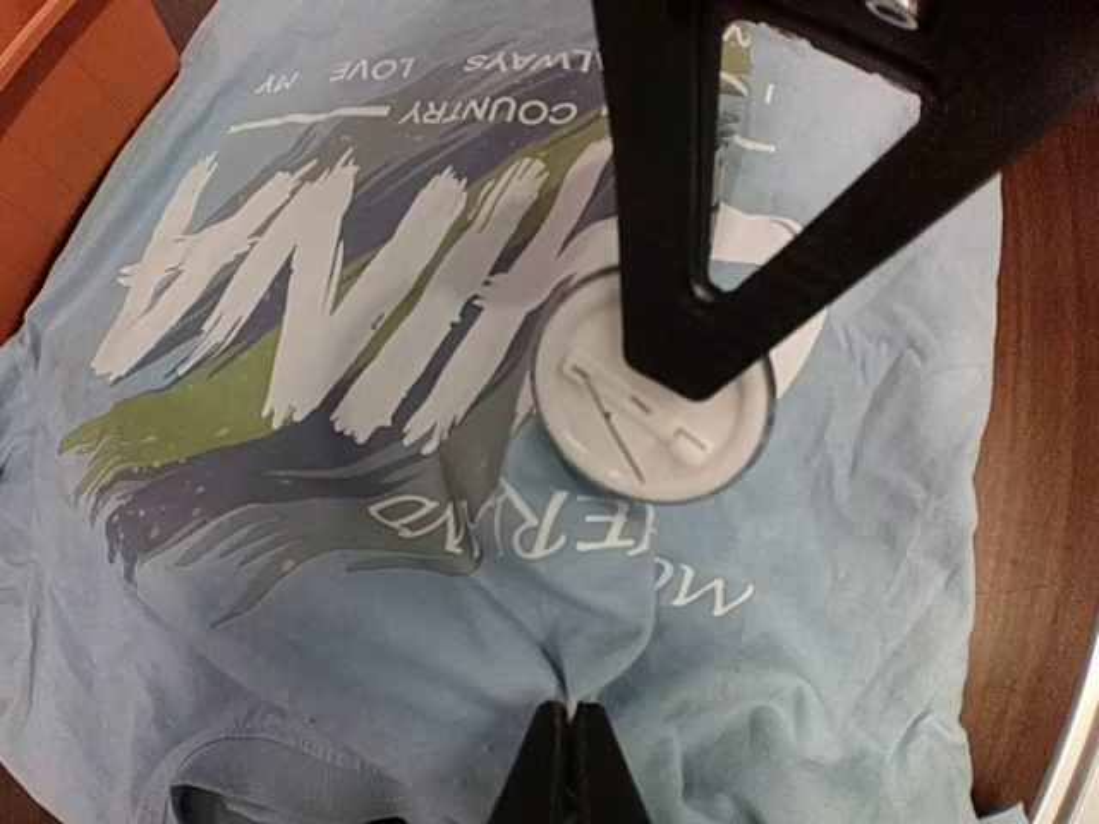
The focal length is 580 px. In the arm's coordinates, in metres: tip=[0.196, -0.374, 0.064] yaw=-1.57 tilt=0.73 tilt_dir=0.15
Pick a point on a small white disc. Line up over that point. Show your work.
Small white disc: at (649, 445)
Spot straight below the gripper: (595, 686)
Gap right in the picture ≈ 0.014 m
Gap up in the picture ≈ 0.050 m
Picture right, in the arm's axes = (cos(yaw), sin(yaw)) = (cos(-1.57), sin(-1.57)) = (0.001, -1.000)
Picture up, in the arm's axes = (-sin(yaw), cos(yaw)) = (1.000, 0.001)
Move = gap right × picture right + gap up × picture up = 0.014 × (0.001, -1.000) + 0.050 × (1.000, 0.001) = (0.050, -0.014) m
Goal = tip + move = (0.196, -0.374) + (0.050, -0.014) = (0.246, -0.388) m
Distance to move = √(0.050² + (-0.014)²) = 0.052 m
Lined up to begin with (within 0.02 m)? 0.052 ≥ 0.02, so no
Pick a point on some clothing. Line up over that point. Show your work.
Clothing: at (306, 562)
Spot straight below the gripper: (595, 686)
Gap right in the picture ≈ -0.078 m
Gap up in the picture ≈ 0.031 m
Picture right, in the arm's axes = (cos(yaw), sin(yaw)) = (cos(-1.57), sin(-1.57)) = (0.001, -1.000)
Picture up, in the arm's axes = (-sin(yaw), cos(yaw)) = (1.000, 0.001)
Move = gap right × picture right + gap up × picture up = -0.078 × (0.001, -1.000) + 0.031 × (1.000, 0.001) = (0.031, 0.078) m
Goal = tip + move = (0.196, -0.374) + (0.031, 0.078) = (0.227, -0.296) m
Distance to move = √(0.031² + 0.078²) = 0.084 m
Lined up to begin with (within 0.02 m)? 0.084 ≥ 0.02, so no
